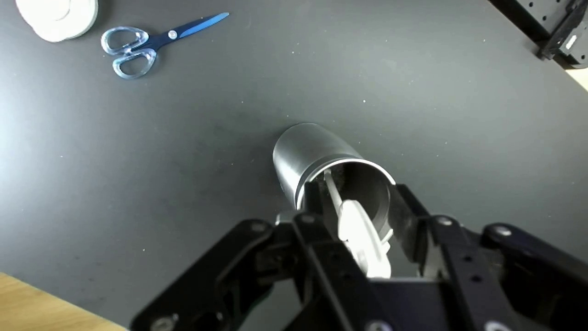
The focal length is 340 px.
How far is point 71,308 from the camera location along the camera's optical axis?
130.1 centimetres

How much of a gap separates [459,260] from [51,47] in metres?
0.509

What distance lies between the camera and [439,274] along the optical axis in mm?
103

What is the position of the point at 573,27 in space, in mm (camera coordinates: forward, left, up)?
(463, -380, 192)

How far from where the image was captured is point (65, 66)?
42.7cm

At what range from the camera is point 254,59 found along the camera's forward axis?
0.452 m

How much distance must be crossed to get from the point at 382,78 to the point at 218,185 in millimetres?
279

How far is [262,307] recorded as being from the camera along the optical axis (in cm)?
53.9

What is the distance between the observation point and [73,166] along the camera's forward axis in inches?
17.97

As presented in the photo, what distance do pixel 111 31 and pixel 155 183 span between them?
0.202 m

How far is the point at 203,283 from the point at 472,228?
22.21 inches

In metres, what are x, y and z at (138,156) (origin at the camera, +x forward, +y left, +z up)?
(0.463, 0.215, 0.014)

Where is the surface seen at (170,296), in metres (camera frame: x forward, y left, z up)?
(0.086, 0.032, -0.033)

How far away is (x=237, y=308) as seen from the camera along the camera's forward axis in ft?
0.338

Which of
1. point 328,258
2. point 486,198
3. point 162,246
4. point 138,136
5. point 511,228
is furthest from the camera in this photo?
point 486,198

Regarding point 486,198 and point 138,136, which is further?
point 486,198

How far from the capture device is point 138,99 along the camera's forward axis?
0.446m

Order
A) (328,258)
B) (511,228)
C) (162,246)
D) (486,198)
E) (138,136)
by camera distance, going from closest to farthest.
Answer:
(328,258) → (511,228) → (138,136) → (162,246) → (486,198)

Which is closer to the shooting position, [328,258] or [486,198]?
[328,258]

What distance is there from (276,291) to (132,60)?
0.392m

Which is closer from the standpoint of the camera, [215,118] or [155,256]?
[215,118]

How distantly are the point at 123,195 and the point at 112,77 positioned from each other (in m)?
0.160

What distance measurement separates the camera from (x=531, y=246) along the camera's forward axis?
111mm
